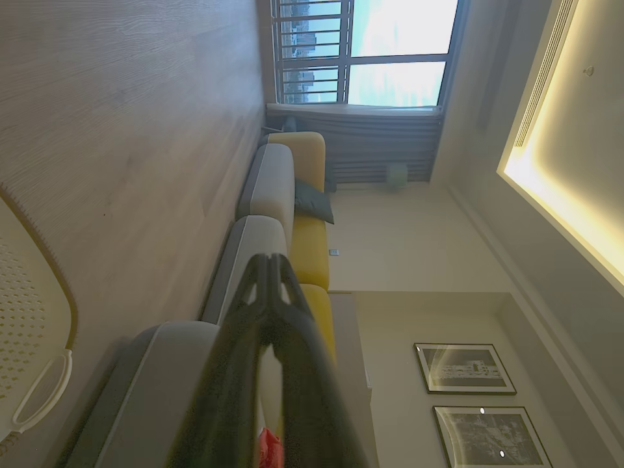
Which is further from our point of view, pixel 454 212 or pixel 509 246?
pixel 454 212

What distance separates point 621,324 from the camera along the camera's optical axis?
228.3cm

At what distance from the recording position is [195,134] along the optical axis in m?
1.37

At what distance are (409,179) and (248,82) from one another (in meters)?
2.54

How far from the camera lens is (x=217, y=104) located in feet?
5.58

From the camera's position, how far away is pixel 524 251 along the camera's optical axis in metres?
3.19

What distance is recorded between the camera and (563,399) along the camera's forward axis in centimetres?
239.1

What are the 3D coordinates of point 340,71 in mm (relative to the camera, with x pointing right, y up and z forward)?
(335, 2006, 3881)

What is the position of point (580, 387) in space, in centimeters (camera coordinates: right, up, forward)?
(184.5, -106.3, 233.9)

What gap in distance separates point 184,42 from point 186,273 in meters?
0.97

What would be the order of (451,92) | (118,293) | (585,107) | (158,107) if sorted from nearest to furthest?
(118,293) < (158,107) < (585,107) < (451,92)

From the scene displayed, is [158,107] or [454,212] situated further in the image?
[454,212]

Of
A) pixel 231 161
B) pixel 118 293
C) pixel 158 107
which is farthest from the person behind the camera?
pixel 231 161

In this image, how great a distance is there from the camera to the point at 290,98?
13.060ft

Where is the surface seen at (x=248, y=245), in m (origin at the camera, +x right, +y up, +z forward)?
(-0.361, -0.063, 1.746)

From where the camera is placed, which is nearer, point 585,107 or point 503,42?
point 585,107

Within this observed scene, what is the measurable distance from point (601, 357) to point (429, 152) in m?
2.66

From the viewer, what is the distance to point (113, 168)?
0.77 meters

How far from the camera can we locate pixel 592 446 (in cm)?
215.3

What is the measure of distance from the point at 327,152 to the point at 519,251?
2.30 m

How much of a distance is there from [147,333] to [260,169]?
188.3cm

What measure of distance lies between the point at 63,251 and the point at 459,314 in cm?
320.4

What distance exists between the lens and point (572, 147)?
2922mm
